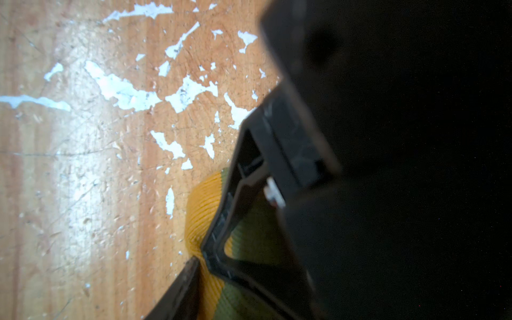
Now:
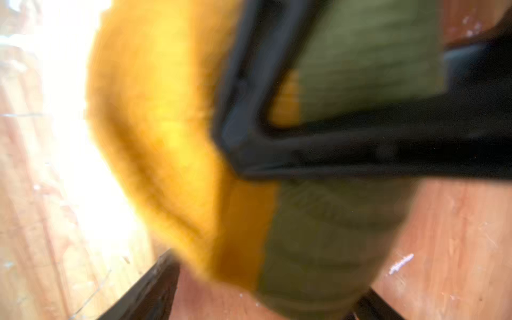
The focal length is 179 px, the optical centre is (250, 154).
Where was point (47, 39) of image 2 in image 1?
[67, 102]
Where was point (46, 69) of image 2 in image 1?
[61, 123]
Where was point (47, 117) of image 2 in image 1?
[52, 158]
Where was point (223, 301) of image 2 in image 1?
out of view
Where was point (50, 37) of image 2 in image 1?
[70, 101]
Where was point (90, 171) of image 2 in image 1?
[76, 204]
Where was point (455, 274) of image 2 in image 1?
out of view
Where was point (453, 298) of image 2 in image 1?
out of view
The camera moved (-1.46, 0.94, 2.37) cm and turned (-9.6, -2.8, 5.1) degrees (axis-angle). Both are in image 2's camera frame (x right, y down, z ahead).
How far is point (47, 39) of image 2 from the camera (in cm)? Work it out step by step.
Match in image 1: (67, 102)
Lens distortion: small, but non-square pixels can throw off triangulation
Depth by eye ~ 6.9 cm
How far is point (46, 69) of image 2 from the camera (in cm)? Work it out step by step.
Match in image 1: (61, 123)
Lens distortion: small, but non-square pixels can throw off triangulation
Depth by eye ~ 7.1 cm
